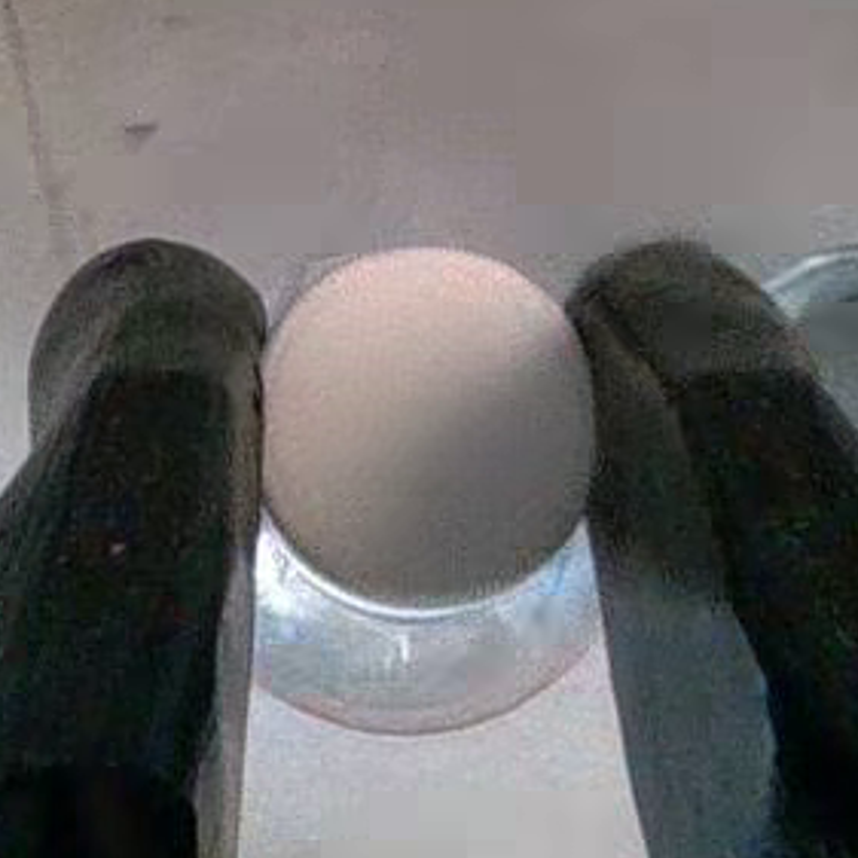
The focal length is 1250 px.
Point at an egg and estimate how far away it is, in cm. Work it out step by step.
Location: (425, 422)
Edge pixels: (429, 248), (429, 606)
Size in pixels = 606 - 248 = 358 px
Physical size: about 2.7 cm
Distance from the camera = focal length * physical size / size in pixels = 1250 * 2.7 / 358 = 9.4 cm
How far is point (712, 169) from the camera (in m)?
0.602
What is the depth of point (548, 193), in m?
0.605
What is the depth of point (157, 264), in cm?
9.5
